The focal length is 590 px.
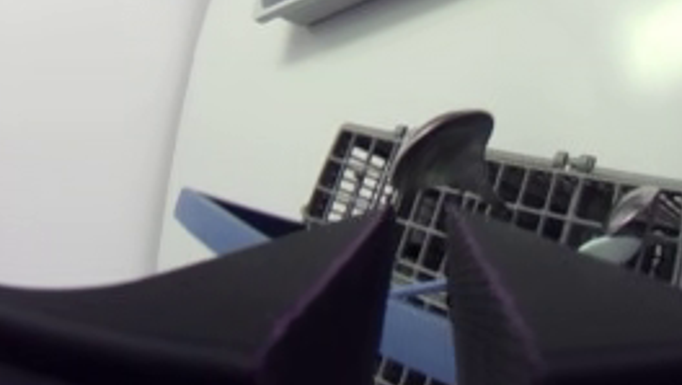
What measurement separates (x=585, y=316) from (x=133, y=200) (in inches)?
31.18

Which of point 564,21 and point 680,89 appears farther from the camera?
point 564,21

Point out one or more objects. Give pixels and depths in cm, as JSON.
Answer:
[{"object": "basket", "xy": [530, 189], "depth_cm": 25.1}]

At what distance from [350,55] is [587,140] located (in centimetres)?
27.8

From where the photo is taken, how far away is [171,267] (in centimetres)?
72.3

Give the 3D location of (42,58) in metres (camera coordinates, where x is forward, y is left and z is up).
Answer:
(0.703, 0.407, 0.157)

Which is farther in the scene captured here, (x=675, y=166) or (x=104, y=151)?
(x=104, y=151)

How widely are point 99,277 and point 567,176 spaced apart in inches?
25.65

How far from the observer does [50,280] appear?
67.5cm

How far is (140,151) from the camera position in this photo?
31.43 inches

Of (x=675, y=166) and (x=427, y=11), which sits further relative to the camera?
(x=427, y=11)

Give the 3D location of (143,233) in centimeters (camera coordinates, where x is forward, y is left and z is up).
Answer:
(78.1, 27.3, -6.5)

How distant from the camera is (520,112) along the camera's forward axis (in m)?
0.40

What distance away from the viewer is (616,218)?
0.638ft

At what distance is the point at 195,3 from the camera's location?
892mm

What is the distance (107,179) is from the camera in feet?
2.47

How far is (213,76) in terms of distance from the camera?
0.78m

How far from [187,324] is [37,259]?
28.39 inches
